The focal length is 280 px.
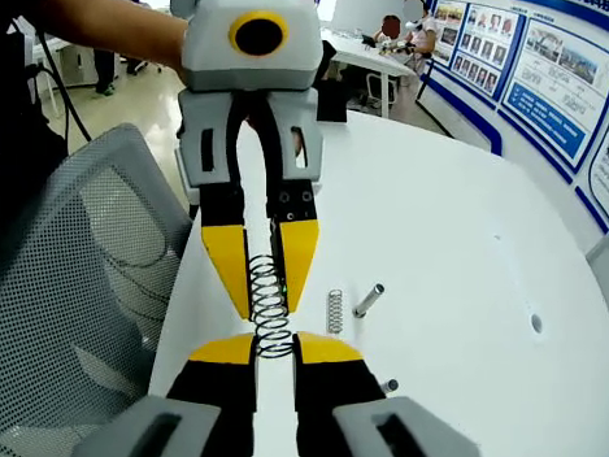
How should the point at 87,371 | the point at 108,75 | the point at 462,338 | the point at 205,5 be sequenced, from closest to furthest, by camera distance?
1. the point at 205,5
2. the point at 87,371
3. the point at 462,338
4. the point at 108,75

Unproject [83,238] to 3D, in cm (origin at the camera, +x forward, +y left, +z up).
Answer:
(20.6, 21.5, -1.5)

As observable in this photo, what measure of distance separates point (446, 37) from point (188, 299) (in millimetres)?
4393

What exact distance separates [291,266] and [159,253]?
0.830ft

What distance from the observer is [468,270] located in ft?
1.332

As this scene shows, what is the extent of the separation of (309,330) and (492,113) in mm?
3128

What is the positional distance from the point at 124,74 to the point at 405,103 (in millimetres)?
3716

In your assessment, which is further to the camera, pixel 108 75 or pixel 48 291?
pixel 108 75

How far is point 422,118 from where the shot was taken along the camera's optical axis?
3.389 meters

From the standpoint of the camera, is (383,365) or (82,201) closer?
(82,201)

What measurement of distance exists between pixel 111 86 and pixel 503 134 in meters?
4.410

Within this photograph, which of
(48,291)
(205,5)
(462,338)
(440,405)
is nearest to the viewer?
(205,5)

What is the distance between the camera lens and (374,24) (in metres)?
3.514

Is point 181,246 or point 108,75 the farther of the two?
point 108,75

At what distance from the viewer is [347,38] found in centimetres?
275.5

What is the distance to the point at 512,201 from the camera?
0.638 m

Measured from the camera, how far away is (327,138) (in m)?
0.611

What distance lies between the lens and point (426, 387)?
10.26 inches

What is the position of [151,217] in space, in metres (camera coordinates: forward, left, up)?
(0.299, 0.187, 0.011)

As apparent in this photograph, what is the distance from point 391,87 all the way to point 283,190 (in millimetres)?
2544

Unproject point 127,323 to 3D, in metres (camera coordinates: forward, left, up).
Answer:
(0.252, 0.196, -0.114)

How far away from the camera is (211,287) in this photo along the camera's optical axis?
29.7 centimetres

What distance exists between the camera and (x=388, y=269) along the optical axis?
1.232 ft
